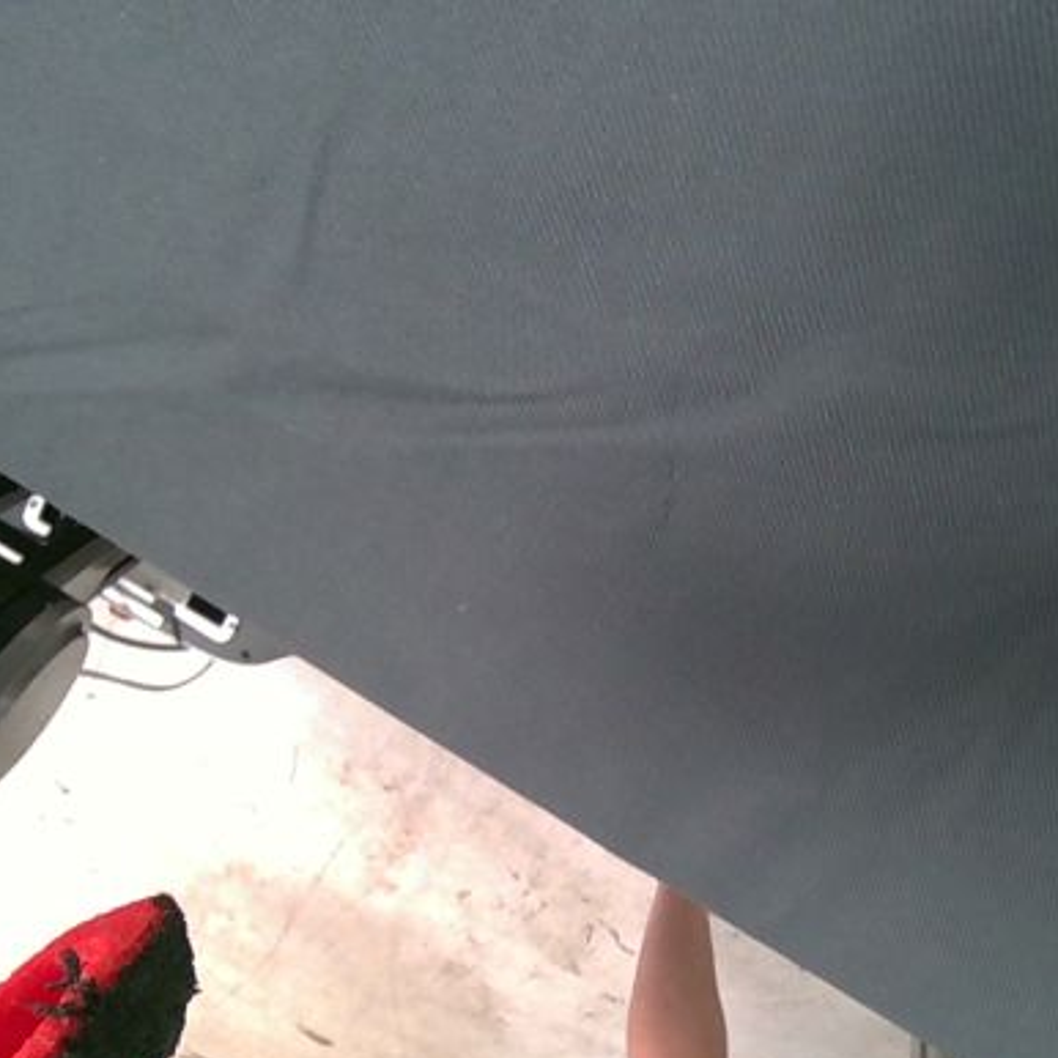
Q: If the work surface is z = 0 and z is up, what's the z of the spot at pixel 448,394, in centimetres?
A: 0.0
